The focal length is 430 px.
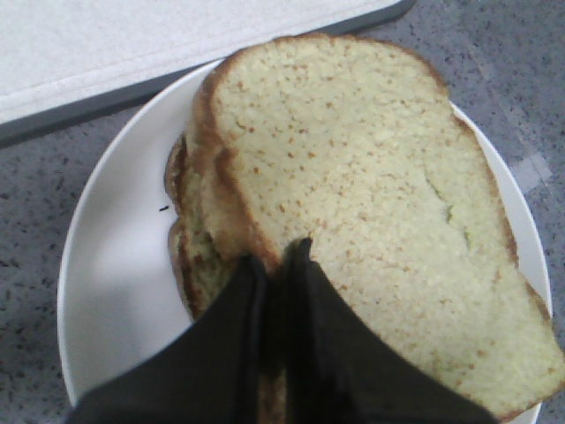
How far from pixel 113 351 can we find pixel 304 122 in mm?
94

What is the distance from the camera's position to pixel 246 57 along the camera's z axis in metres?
0.136

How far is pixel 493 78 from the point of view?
22.8 cm

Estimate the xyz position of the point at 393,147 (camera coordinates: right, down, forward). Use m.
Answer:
(0.037, -0.015, 0.147)

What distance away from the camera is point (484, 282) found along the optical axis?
14.2 cm

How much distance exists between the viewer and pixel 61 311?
130 mm

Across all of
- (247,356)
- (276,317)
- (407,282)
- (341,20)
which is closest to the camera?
(247,356)

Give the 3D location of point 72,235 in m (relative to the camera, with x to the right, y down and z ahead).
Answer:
(-0.065, 0.013, 0.135)

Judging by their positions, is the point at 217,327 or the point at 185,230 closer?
the point at 217,327

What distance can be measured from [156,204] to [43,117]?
0.050 m

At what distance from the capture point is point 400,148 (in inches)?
5.80

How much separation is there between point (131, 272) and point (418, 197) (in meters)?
0.099

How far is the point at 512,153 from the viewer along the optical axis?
0.220 m

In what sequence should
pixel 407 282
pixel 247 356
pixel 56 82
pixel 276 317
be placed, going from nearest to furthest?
pixel 247 356 → pixel 276 317 → pixel 407 282 → pixel 56 82

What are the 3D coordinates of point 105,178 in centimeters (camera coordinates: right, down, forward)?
(-5.8, -0.4, 14.1)

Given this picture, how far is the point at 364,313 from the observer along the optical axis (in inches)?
5.23

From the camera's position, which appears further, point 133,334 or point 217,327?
point 133,334

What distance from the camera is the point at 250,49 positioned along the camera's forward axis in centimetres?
13.7

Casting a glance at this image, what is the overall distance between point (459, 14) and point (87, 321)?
0.739ft

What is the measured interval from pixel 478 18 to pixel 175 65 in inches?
6.58

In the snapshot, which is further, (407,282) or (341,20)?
(341,20)

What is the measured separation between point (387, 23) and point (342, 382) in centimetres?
19.2

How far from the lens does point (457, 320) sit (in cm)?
13.5
